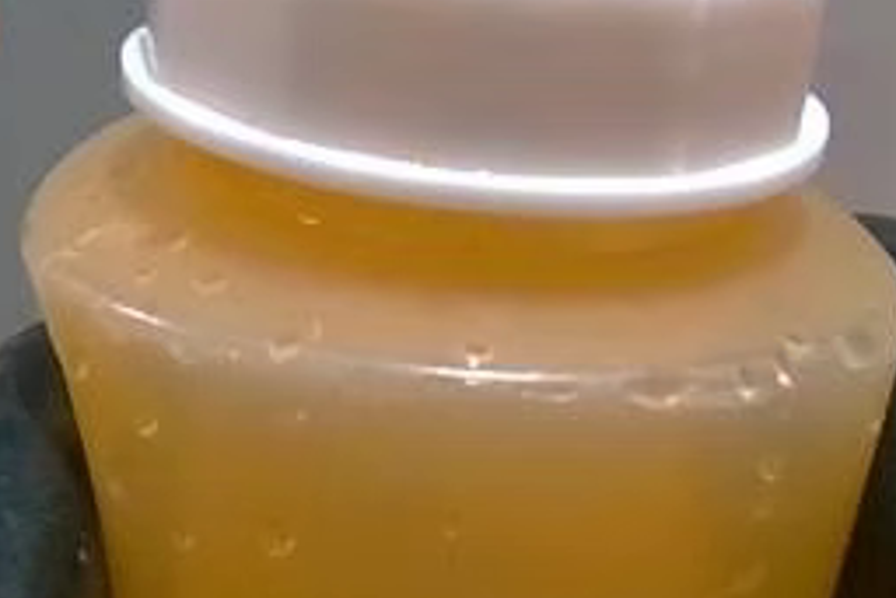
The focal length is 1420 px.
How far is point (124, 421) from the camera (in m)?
0.065
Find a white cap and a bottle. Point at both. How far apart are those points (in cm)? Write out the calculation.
White cap: pixel (467, 19), depth ≈ 5.8 cm
Bottle: pixel (474, 340), depth ≈ 5.9 cm
Gap across the image ≈ 1.3 cm
Depth gap = 5.9 − 5.8 = 0.1 cm
Total distance = √(gap across the image² + depth gap²) = √(1.3² + 0.1²) = 1.3 cm
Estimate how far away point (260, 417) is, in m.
0.060
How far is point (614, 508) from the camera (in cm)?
6.0
